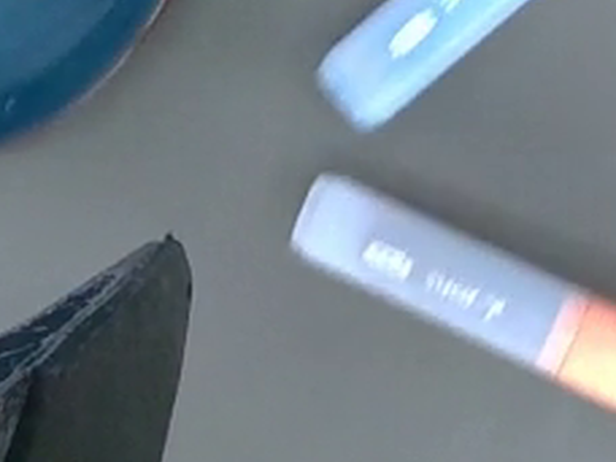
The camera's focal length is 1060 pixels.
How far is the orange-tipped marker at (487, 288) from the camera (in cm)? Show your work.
Physical size ≈ 2.3 cm
Edge pixels: (465, 335), (504, 255)
Size in pixels = √((504 − 465)² + (335 − 255)²) = 89 px
Depth = focal length × physical size / size in pixels = 1060 × 2.3 / 89 = 27.4 cm
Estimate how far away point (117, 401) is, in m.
0.115
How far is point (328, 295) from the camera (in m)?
0.292
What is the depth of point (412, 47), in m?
0.270
